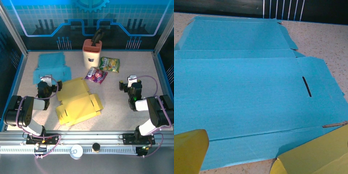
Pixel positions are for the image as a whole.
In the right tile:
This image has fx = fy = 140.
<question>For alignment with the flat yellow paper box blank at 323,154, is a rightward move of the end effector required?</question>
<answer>Yes.</answer>
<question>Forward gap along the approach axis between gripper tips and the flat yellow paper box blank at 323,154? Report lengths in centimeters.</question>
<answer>For the fingertips to be even with the flat yellow paper box blank at 323,154, the arm must advance 4.0 centimeters.</answer>
